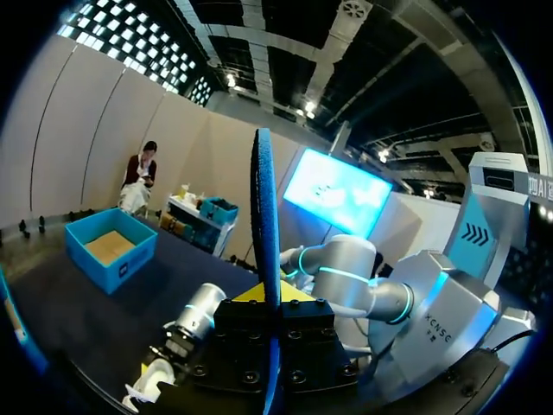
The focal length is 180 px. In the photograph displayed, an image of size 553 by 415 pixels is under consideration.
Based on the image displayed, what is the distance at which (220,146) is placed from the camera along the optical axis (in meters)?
2.398

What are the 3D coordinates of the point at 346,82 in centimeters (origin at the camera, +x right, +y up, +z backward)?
(181.2, 326.2, -350.9)

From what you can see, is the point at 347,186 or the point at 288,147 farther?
the point at 288,147

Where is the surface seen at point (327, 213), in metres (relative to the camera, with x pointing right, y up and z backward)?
(0.543, -0.014, -1.864)

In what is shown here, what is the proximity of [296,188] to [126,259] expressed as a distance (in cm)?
181.5

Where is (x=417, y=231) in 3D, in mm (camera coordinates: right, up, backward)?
(2225, -304, -2207)

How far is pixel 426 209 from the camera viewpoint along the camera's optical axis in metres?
2.257

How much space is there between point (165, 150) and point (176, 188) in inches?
25.67

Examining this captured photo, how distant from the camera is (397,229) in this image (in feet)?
7.246

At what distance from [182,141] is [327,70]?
357.9 cm

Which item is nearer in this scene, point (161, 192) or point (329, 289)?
point (329, 289)

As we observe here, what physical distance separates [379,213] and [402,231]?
3.619 ft

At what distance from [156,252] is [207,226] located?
1073 mm

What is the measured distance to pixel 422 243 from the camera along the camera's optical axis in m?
2.152

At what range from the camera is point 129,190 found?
1.613 meters

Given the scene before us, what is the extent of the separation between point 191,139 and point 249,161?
3.333ft

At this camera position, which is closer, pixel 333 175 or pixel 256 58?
pixel 333 175

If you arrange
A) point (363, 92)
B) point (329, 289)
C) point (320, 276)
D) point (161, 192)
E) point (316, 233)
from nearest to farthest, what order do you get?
1. point (329, 289)
2. point (320, 276)
3. point (316, 233)
4. point (161, 192)
5. point (363, 92)

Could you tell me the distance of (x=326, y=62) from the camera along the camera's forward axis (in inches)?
118.58

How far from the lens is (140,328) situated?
0.380 m

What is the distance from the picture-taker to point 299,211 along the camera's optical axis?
220.7 cm

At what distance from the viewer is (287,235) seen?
2.266 m

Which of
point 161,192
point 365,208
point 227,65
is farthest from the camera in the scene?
point 227,65
